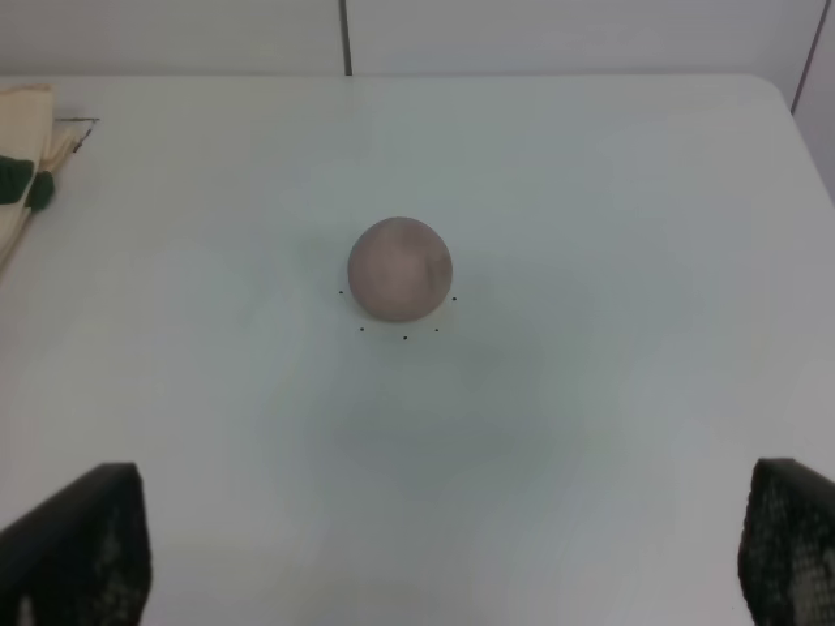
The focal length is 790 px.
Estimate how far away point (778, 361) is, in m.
0.485
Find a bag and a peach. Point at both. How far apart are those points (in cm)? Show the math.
Bag: pixel (20, 144), depth: about 62.1 cm
Peach: pixel (402, 270), depth: about 47.5 cm
Gap across the image: about 31.7 cm
Depth gap = 62.1 - 47.5 = 14.6 cm
Total distance = sqrt(gap across the image^2 + depth gap^2) = sqrt(31.7^2 + 14.6^2) = 34.9 cm
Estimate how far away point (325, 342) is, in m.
0.493
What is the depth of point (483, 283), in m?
0.529
